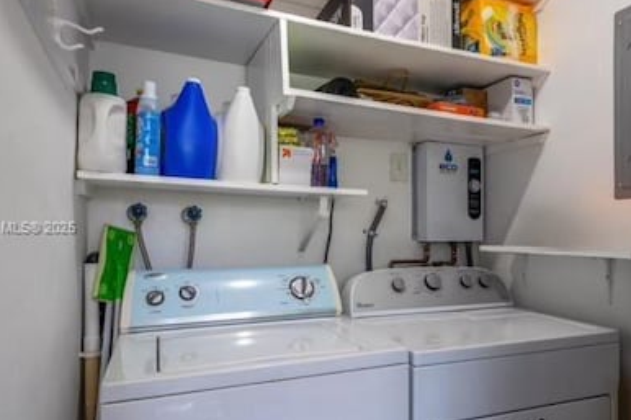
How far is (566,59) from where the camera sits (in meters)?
1.69

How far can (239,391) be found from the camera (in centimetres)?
106

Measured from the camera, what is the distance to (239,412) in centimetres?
106

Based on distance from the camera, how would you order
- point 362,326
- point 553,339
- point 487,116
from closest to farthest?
point 553,339 → point 362,326 → point 487,116

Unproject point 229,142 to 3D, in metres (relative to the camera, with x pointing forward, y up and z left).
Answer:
(1.59, 0.21, 0.26)

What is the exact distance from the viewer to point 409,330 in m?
1.47

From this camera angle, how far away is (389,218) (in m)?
2.05

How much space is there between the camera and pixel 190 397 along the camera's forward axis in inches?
40.6

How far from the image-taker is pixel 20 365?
33.1 inches

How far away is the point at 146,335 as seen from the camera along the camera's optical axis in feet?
4.73

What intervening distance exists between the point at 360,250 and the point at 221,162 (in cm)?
71

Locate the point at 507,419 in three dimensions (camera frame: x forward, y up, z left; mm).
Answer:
(1206, -578, -531)

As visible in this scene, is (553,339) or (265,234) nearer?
(553,339)

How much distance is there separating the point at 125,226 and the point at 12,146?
98 cm

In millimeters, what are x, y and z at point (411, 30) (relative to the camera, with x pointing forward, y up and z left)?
(1679, 645, -352)

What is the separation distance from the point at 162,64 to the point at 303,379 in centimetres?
127

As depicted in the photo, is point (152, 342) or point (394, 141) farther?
point (394, 141)

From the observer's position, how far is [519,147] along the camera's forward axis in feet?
6.33

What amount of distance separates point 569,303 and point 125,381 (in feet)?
4.88

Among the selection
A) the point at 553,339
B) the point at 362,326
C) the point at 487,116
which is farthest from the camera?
the point at 487,116

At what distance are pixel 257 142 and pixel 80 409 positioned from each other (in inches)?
38.0

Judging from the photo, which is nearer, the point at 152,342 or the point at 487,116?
the point at 152,342

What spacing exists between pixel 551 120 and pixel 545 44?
312 mm
